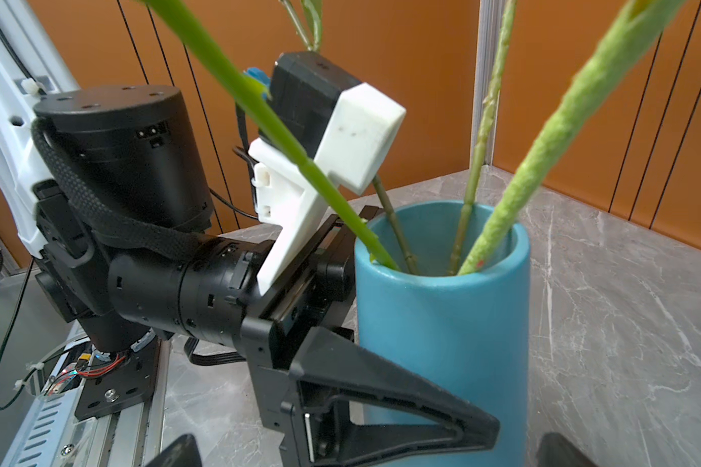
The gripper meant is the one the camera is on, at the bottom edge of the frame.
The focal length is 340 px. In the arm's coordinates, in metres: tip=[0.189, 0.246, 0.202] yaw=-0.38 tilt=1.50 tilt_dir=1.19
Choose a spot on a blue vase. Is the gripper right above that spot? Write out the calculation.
Blue vase: pixel (446, 340)
Where the gripper would land: below the picture
Gap right in the picture ≈ 0.030 m
Gap up in the picture ≈ 0.040 m
Picture right, in the arm's axes = (cos(yaw), sin(yaw)) = (cos(-0.38), sin(-0.38)) = (0.929, -0.371)
Picture up, in the arm's axes = (-sin(yaw), cos(yaw)) = (0.371, 0.929)
Move = gap right × picture right + gap up × picture up = 0.030 × (0.929, -0.371) + 0.040 × (0.371, 0.929) = (0.043, 0.026) m
Goal = tip + move = (0.189, 0.246) + (0.043, 0.026) = (0.232, 0.272) m
Distance to move = √(0.043² + 0.026²) = 0.050 m
Lined up (within 0.02 m)? 0.050 ≥ 0.02, so no
